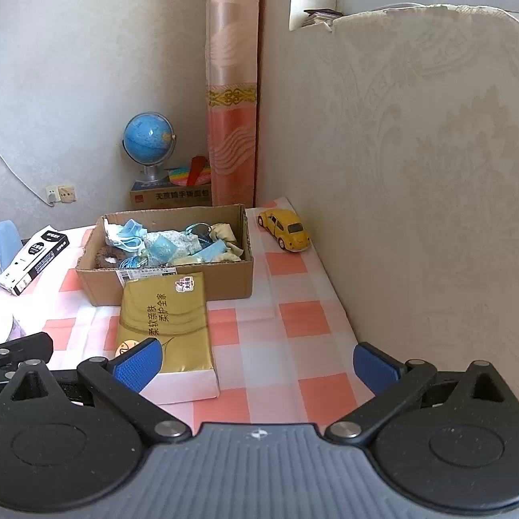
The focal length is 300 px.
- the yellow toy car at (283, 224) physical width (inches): 2.0
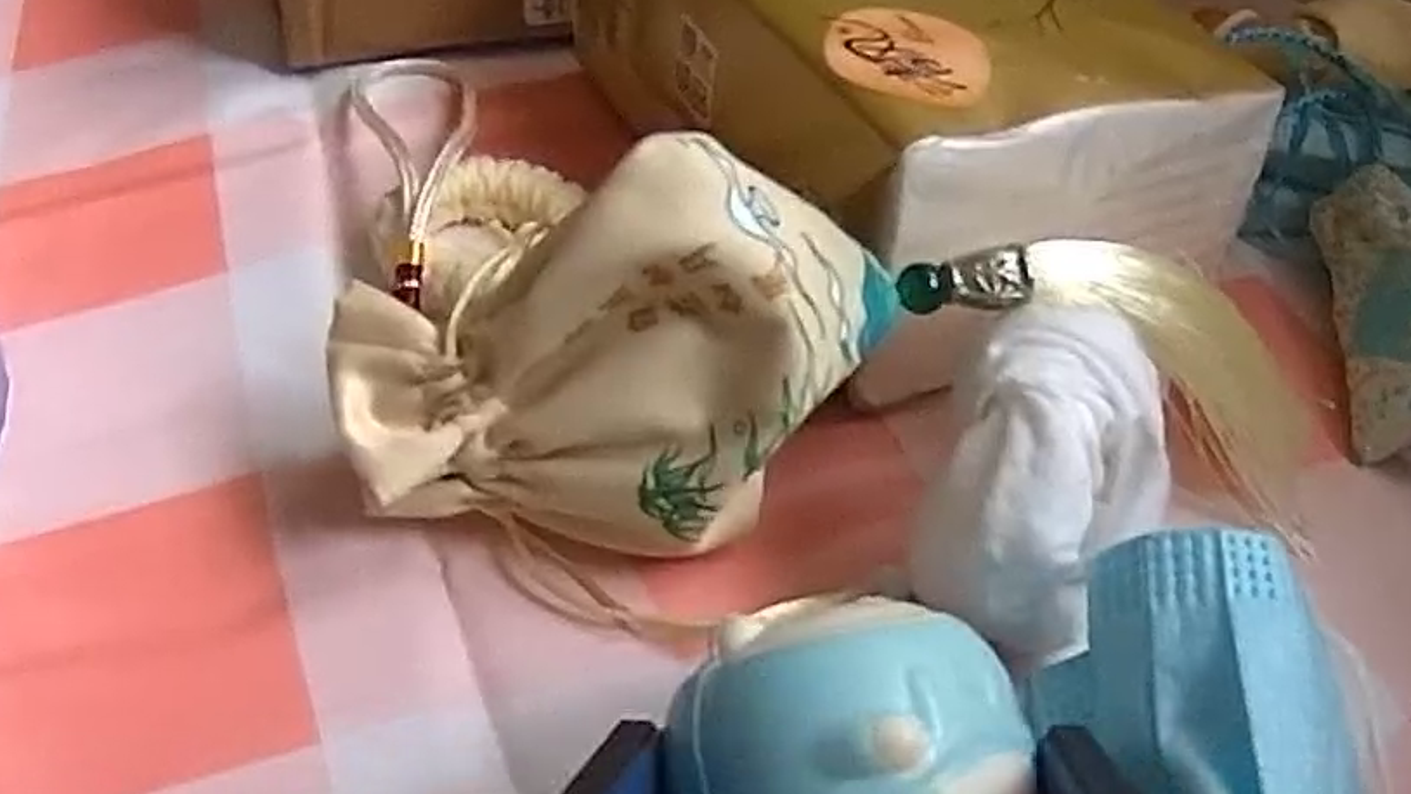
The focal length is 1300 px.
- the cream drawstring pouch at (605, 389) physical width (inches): 2.0
